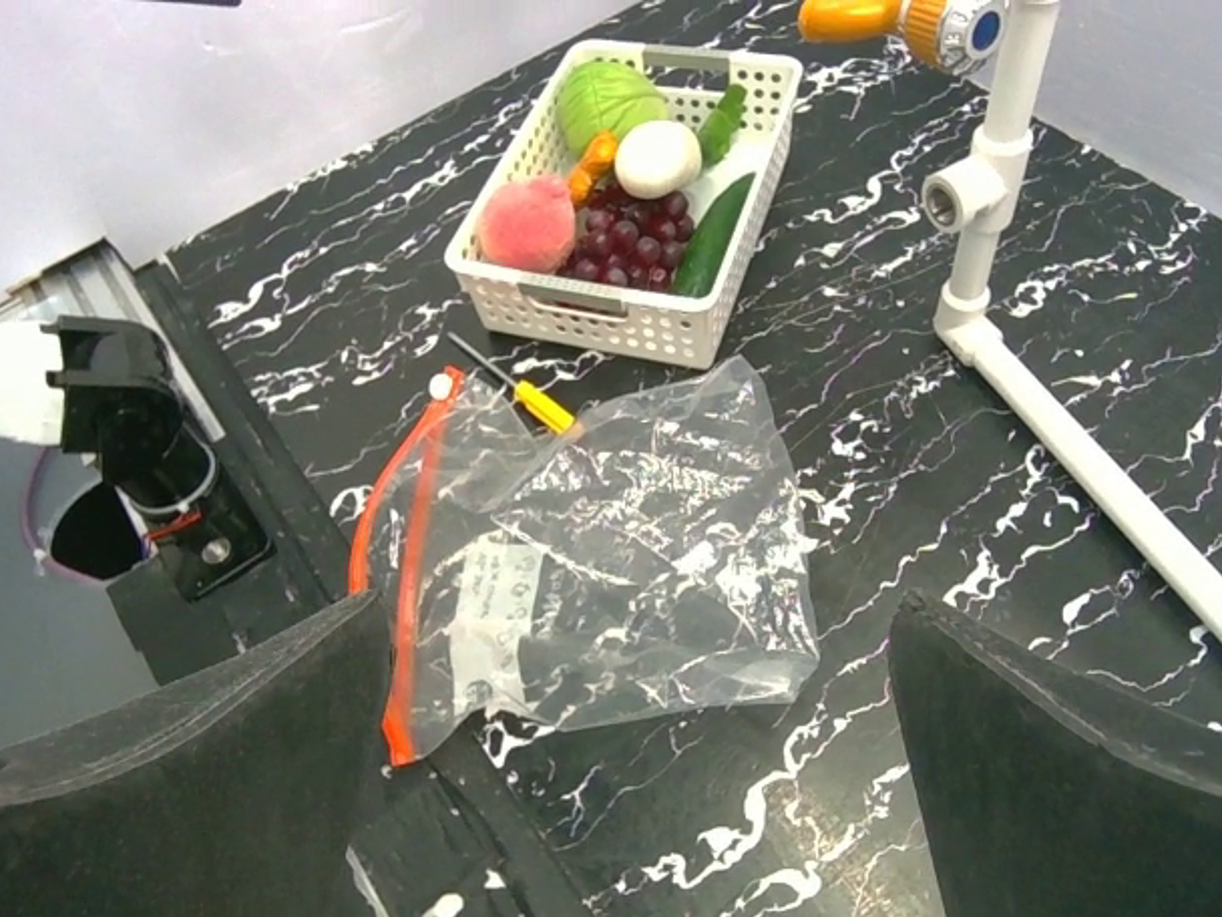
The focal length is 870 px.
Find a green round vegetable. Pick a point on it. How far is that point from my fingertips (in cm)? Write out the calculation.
Where the fingertips would meet: at (639, 603), depth: about 14.9 cm
Green round vegetable: at (609, 99), depth: about 71.8 cm
Ahead = object depth - fingertip depth = 71.8 - 14.9 = 56.9 cm
Right of the fingertips: about -3.2 cm
Down from the fingertips: about -34.3 cm
Total distance = sqrt(ahead^2 + right^2 + down^2) = sqrt(56.9^2 + (-3.2)^2 + (-34.3)^2) = 66.5 cm
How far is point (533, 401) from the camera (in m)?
0.651
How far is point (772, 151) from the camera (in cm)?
67.5
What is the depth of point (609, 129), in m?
0.714
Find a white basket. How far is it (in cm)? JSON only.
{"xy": [658, 326], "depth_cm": 63.0}
